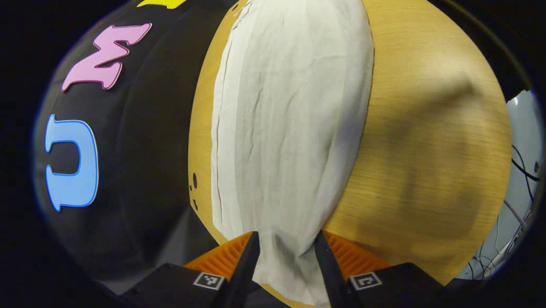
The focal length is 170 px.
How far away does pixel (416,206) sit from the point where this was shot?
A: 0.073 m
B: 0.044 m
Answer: A
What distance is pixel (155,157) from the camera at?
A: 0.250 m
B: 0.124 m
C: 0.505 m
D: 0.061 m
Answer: C
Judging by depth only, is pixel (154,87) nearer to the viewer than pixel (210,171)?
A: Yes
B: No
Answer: B
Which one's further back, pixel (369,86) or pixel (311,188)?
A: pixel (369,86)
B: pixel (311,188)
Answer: B
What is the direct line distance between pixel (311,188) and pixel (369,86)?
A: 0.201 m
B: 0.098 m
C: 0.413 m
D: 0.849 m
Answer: B
